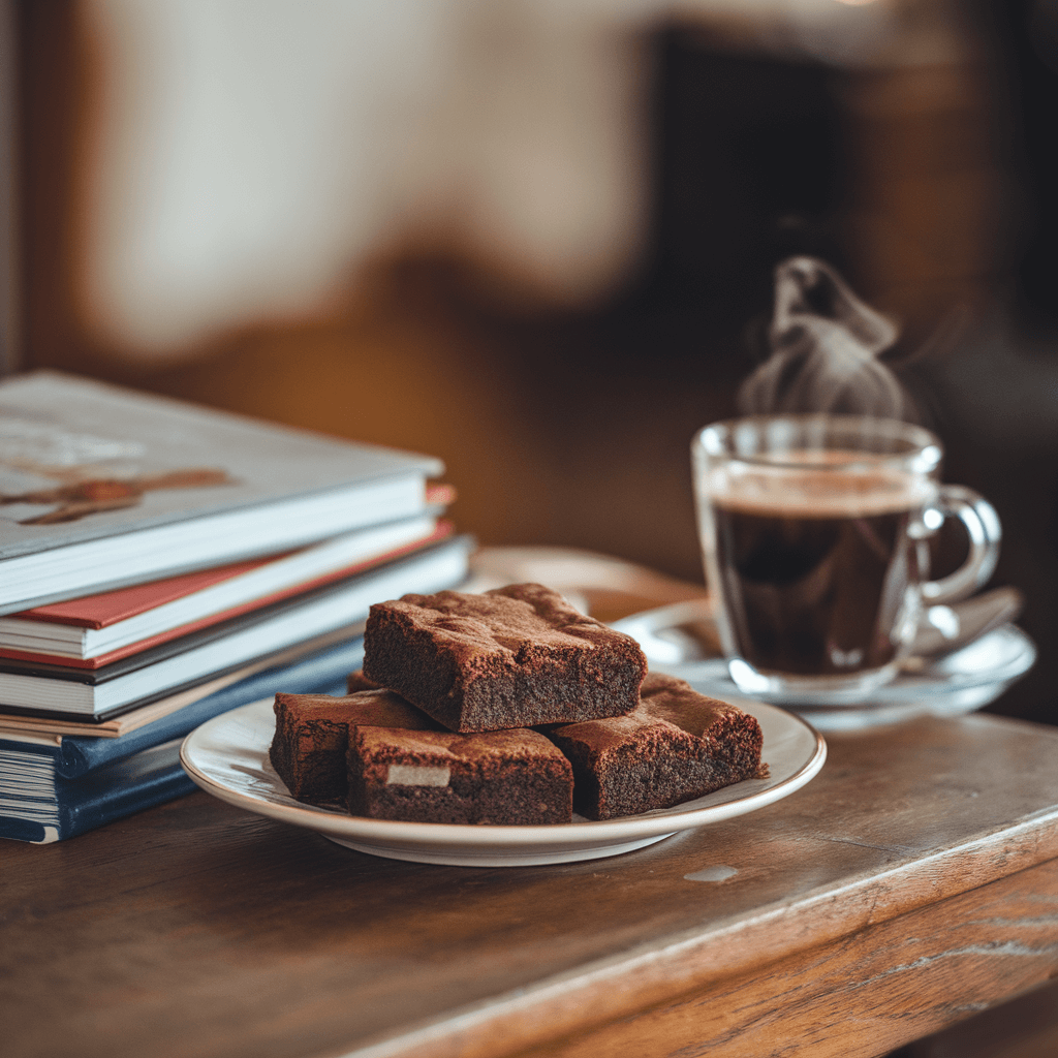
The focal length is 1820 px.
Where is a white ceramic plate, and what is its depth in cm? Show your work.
Pixel: (265, 794)
Opposite edges: (185, 767), (799, 788)
Apparent size = sqrt((799 - 185)^2 + (788 - 767)^2) = 614 px
Actual size ≈ 15.9 cm
Distance = focal length * actual size / apparent size = 1820 * 15.9 / 614 = 47.1 cm
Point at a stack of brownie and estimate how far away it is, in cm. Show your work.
Pixel: (507, 719)
Opposite edges: (278, 715), (756, 728)
Apparent size = sqrt((756 - 278)^2 + (728 - 715)^2) = 478 px
Actual size ≈ 12.5 cm
Distance = focal length * actual size / apparent size = 1820 * 12.5 / 478 = 47.6 cm
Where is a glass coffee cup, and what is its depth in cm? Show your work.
Pixel: (828, 546)
Opposite edges: (802, 698), (848, 416)
Apparent size = sqrt((848 - 802)^2 + (698 - 416)^2) = 286 px
Actual size ≈ 10.2 cm
Distance = focal length * actual size / apparent size = 1820 * 10.2 / 286 = 64.9 cm
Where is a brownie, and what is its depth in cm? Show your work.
Pixel: (501, 658)
Opposite edges: (364, 644), (644, 673)
Apparent size = sqrt((644 - 364)^2 + (673 - 644)^2) = 281 px
Actual size ≈ 7.5 cm
Distance = focal length * actual size / apparent size = 1820 * 7.5 / 281 = 48.6 cm
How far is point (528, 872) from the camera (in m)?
0.477
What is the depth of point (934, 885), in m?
0.496
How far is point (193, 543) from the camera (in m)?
0.564
